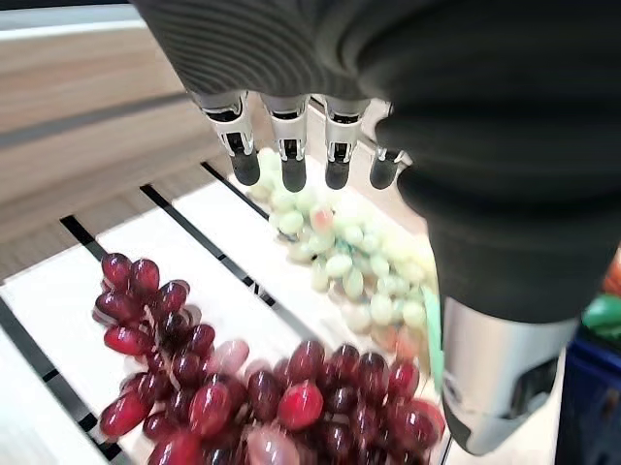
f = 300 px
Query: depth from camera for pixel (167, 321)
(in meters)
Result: I'd estimate 0.229 m.
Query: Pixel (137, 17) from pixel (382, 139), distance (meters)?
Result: They're about 0.275 m apart.
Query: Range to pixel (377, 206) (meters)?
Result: About 0.418 m.
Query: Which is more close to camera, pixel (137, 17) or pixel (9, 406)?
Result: The nearer one is pixel (9, 406).
